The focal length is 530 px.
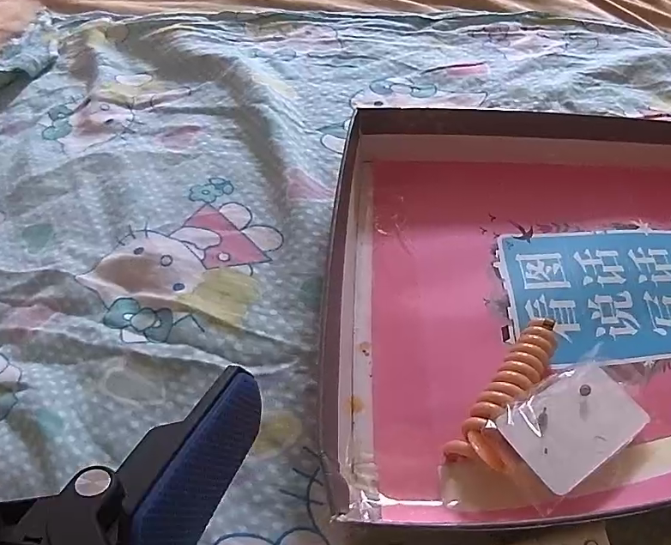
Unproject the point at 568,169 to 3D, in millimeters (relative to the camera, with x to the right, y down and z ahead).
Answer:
(146, -65, 306)

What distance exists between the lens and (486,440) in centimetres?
18.7

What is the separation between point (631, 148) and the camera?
295 mm

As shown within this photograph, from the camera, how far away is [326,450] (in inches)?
6.91

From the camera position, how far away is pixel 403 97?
376 mm

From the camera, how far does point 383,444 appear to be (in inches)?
8.28

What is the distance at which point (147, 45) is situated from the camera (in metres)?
0.44

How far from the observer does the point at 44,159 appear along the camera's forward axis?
0.35 meters

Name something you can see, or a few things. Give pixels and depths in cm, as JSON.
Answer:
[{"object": "orange coil", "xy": [506, 394], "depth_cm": 20.1}, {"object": "tray", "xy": [335, 282], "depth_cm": 22.9}]

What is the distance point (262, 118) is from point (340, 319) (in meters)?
0.17

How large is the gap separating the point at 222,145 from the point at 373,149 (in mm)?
106

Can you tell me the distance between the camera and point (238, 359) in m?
0.24

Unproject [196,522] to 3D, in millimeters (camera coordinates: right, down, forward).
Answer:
(-28, 46, 89)

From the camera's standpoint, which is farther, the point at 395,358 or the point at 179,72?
the point at 179,72

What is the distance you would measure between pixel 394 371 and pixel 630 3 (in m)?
0.52

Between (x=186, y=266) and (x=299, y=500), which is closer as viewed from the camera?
(x=299, y=500)

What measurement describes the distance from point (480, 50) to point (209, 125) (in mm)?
239

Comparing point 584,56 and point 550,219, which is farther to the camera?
point 584,56
